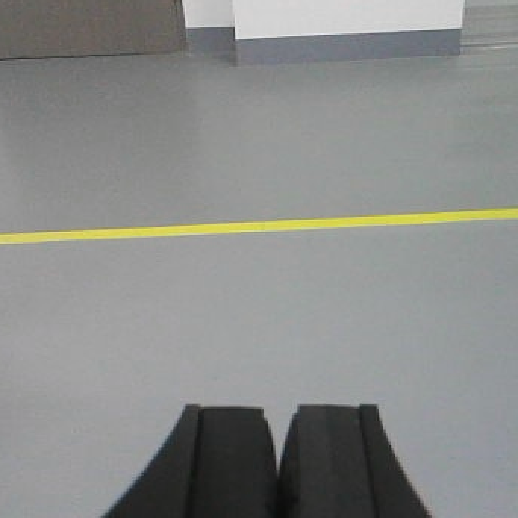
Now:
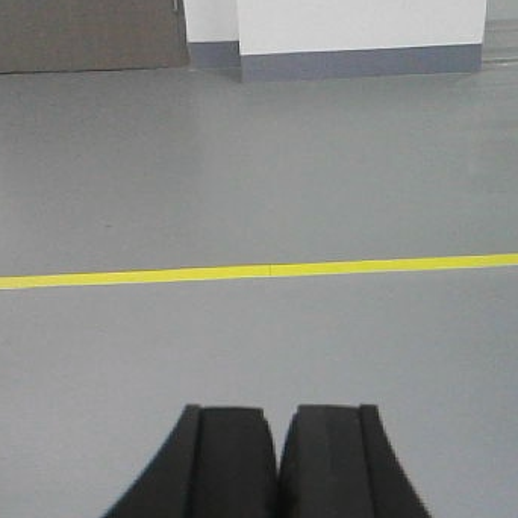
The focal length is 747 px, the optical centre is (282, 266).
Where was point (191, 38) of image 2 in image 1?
[189, 25]
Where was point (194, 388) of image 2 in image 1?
[195, 321]
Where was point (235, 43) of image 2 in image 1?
[231, 29]
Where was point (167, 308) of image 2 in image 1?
[170, 257]
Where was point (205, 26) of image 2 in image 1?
[202, 13]
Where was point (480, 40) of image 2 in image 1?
[459, 25]
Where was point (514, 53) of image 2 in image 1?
[492, 38]
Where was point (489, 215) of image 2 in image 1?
[463, 179]
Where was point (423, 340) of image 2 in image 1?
[398, 280]
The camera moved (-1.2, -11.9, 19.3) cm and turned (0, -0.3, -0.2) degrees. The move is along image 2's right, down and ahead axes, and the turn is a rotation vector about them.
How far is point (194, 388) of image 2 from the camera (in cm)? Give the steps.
Match in image 1: (195, 321)
Lens distortion: small
Corrected for the turn = (195, 321) rotated by (0, 0.3, 0.2) degrees = (199, 321)
Disparity in y = 321 − 388 = -67 px
Pixels from centre = 321 − 266 = 55 px
Depth = (focal length × move down − pixels from centre × move ahead) ÷ disparity = (747 × (-11.9) − 55 × 19.3) ÷ (-67) = (-8889.3 − 1061.5) ÷ (-67) = -9950.8 ÷ (-67) = 148.5 cm
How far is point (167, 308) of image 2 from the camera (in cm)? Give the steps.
Match in image 1: (170, 257)
Lens distortion: small
Corrected for the turn = (170, 257) rotated by (0, 0.3, 0.2) degrees = (174, 257)
Disparity in y = 257 − 308 = -51 px
Pixels from centre = 257 − 266 = -9 px
Depth = (focal length × move down − pixels from centre × move ahead) ÷ disparity = (747 × (-11.9) − (-9) × 19.3) ÷ (-51) = (-8889.3 − (-173.7)) ÷ (-51) = -8715.6 ÷ (-51) = 170.9 cm
